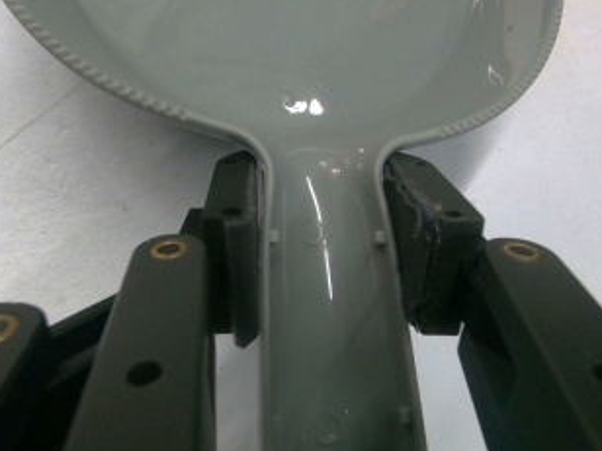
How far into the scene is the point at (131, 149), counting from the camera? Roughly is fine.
Its depth is about 14 cm.
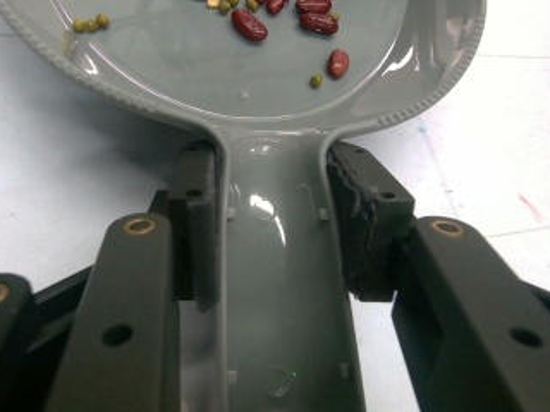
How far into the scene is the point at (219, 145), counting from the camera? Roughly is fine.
Its depth is about 9 cm.
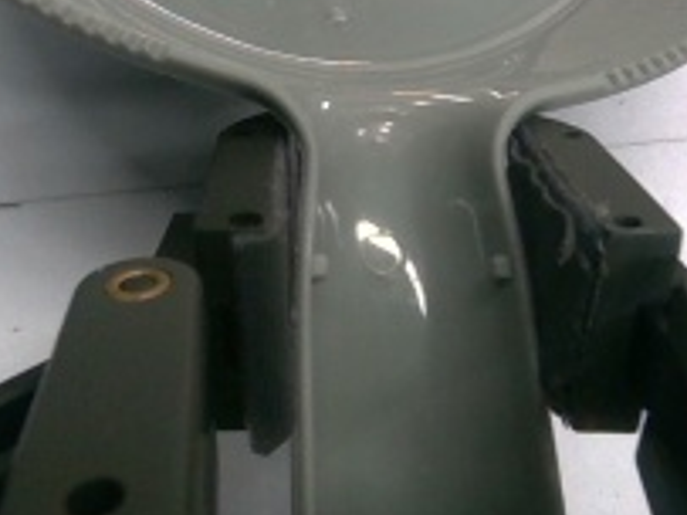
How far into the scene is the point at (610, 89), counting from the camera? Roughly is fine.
Its depth is about 11 cm.
